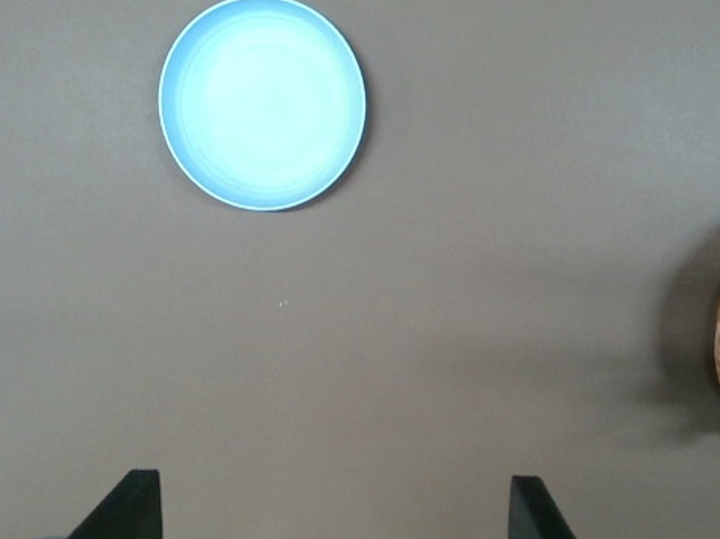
[request] Tell me the distance between the camera and point <16, 361>. Report lengths in cm. A rough figure will do. Reply in plain English.
[reply] Looks like 65 cm.
[request] Based on this photo, what's the distance between point <9, 86> and point <653, 327> (cm)? A rough figure will do. Reply in plain English.
[reply] I get 70 cm.
[request] What distance separates point <208, 373> from the camera (cm)? A rough figure will do. Reply in plain English.
[reply] About 64 cm.
[request] Let me know the depth of point <124, 16>. Report lengths in cm. A rough figure will do. Reply in plain English.
[reply] Maybe 59 cm.
[request] Depth estimate for point <653, 327>, please. Report lengths in cm. A rough figure will do. Reply in plain English.
[reply] Its depth is about 60 cm.
[request] Point <9, 86> — depth (cm)? A rough figure will do. Reply in plain English.
[reply] Maybe 61 cm.
[request] Straight-line distance, point <208, 373> to point <289, 113> (cm)? A rough figure will do. Reply in plain English.
[reply] Roughly 29 cm.
